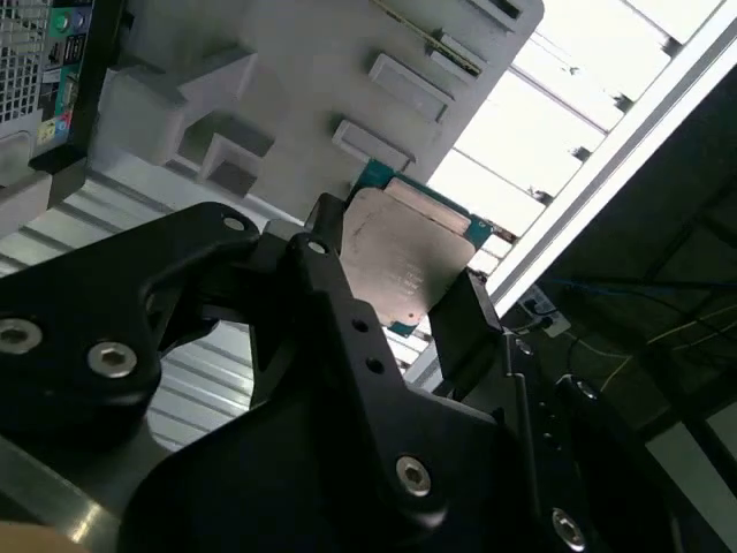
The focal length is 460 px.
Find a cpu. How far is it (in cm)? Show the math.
Position in the image: (407, 257)
Endpoints: (345, 207), (449, 286)
Span in the image = √((449 - 345)² + (286 - 207)²) = 131 px
Actual span ≈ 4.4 cm
Depth = focal length · actual span / span in the image = 460 · 4.4 / 131 = 15.5 cm
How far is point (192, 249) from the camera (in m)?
0.092
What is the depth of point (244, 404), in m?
0.479
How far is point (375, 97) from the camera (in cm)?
30.1
